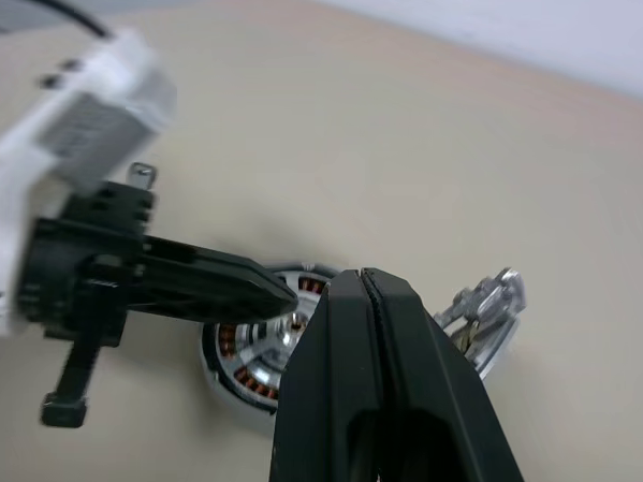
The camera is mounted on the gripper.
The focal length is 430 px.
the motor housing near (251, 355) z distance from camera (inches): 8.0
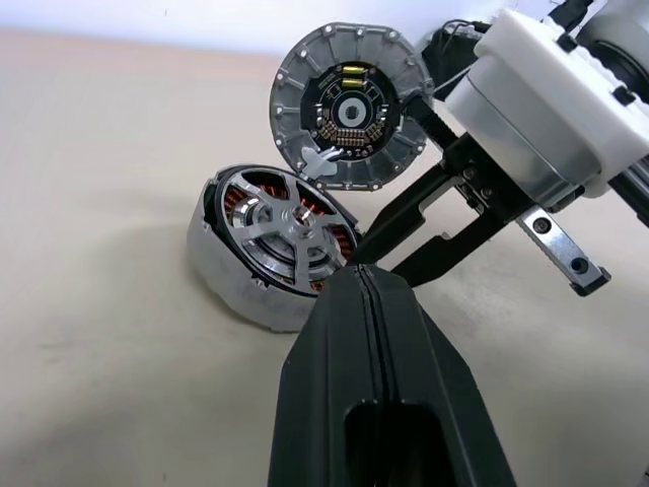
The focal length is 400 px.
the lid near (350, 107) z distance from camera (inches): 6.9
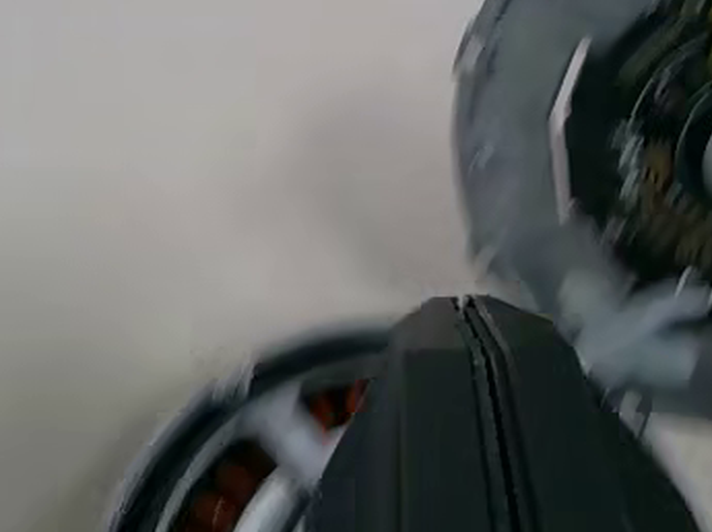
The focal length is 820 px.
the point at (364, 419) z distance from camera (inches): 2.8
